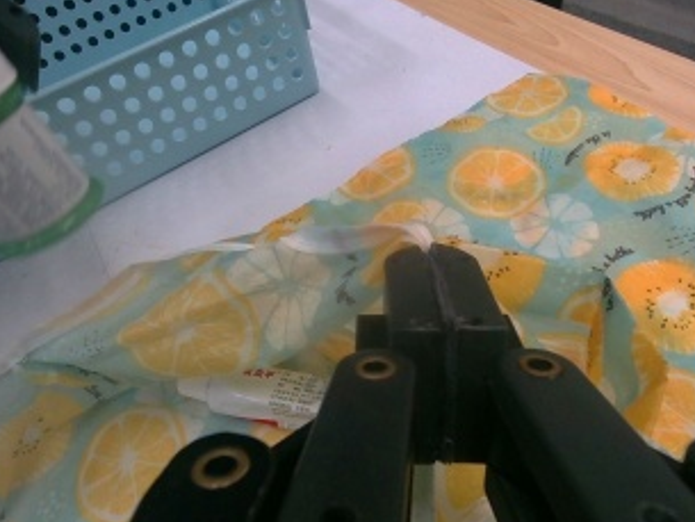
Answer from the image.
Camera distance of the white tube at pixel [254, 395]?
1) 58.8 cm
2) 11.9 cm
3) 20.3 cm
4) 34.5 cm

3

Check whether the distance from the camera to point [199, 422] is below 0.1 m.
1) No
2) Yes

1

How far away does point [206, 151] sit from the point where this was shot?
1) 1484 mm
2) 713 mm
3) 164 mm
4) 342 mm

4

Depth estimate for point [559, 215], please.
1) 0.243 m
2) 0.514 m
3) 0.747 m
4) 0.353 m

1

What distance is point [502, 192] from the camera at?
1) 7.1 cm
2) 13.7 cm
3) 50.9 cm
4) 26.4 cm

4

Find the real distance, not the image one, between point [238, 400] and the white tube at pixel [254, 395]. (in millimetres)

8 mm

